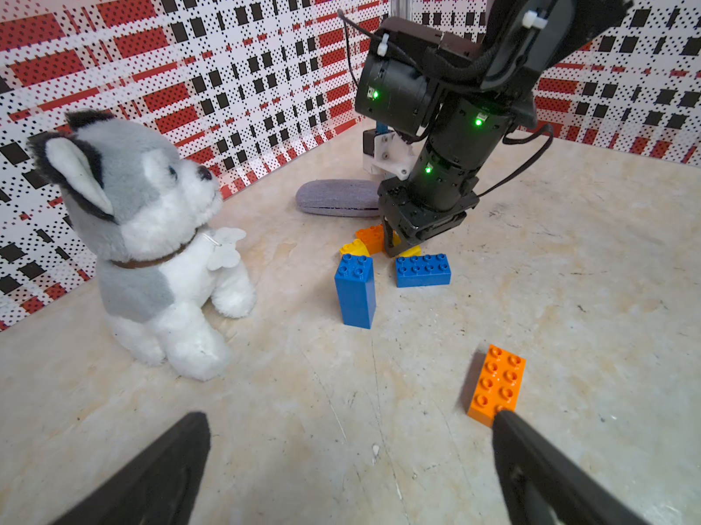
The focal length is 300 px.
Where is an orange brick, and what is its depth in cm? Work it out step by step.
Position in the image: (498, 385)
Endpoints: (485, 424), (510, 353)
Apparent span = sqrt((510 - 485)^2 + (424 - 353)^2) = 75 px
True span: about 6.5 cm
Distance = focal length * true span / apparent span = 300 * 6.5 / 75 = 26.0 cm
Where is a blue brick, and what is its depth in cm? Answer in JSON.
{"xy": [355, 270], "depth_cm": 28.7}
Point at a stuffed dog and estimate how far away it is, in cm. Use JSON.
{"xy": [142, 199], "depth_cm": 22.5}
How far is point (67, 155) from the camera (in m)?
0.189
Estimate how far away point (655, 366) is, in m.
0.273
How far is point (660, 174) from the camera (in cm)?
46.1
